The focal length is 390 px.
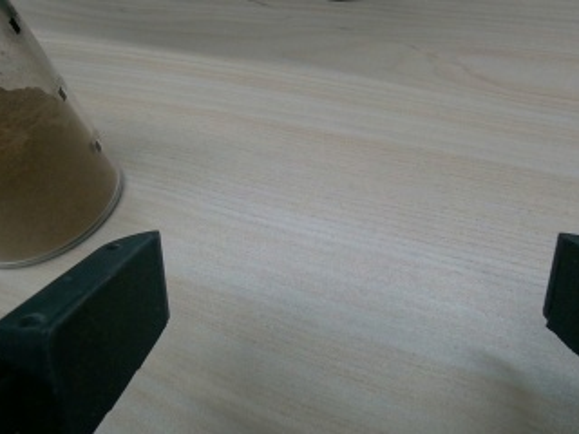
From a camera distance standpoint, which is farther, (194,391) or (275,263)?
(275,263)

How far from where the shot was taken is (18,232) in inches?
6.61

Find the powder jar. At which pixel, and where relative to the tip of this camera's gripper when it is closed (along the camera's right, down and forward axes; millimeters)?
(11, 170), offset (-120, -24, 42)

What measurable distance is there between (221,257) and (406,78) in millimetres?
160

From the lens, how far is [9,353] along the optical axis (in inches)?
2.28

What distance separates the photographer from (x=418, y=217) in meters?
0.172

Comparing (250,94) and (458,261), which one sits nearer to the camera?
(458,261)

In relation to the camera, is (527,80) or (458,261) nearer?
(458,261)

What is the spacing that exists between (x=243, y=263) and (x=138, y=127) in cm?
12.1

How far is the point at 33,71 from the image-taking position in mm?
151

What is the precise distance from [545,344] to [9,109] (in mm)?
206

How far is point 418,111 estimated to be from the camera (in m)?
0.218

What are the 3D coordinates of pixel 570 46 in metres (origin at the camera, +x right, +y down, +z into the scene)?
(0.185, -0.112, 0.243)

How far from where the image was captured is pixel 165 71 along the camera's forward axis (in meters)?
0.276

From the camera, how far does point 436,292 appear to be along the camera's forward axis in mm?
149

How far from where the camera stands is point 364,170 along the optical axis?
19.4 centimetres

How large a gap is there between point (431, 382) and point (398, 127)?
0.134 m

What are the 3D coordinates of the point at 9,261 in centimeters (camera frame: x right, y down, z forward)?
(-12.0, 1.9, 17.8)
